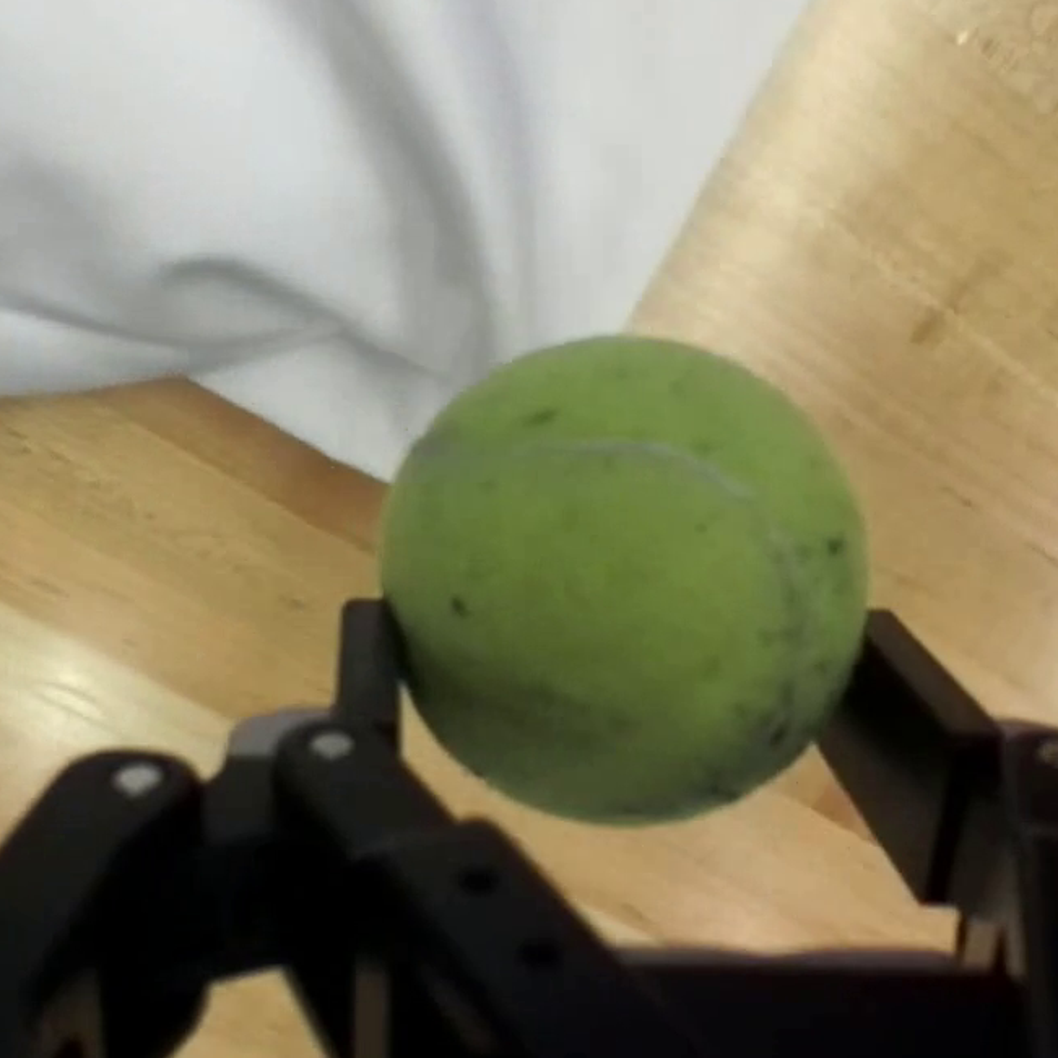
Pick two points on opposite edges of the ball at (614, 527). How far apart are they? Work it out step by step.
Actual size ≈ 6.4 cm
Edges: (561, 345), (698, 815)
Apparent size = √((698 − 561)² + (815 − 345)²) = 490 px
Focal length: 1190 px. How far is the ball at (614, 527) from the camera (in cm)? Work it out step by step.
Depth = focal length × actual size ÷ apparent size = 1190 × 6.4 ÷ 490 = 15.5 cm
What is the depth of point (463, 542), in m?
0.150
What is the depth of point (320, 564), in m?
0.278
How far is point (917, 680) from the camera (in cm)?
14.1
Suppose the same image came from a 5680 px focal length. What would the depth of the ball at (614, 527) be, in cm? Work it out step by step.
Depth = focal length × actual size ÷ apparent size = 5680 × 6.4 ÷ 490 = 74.2 cm
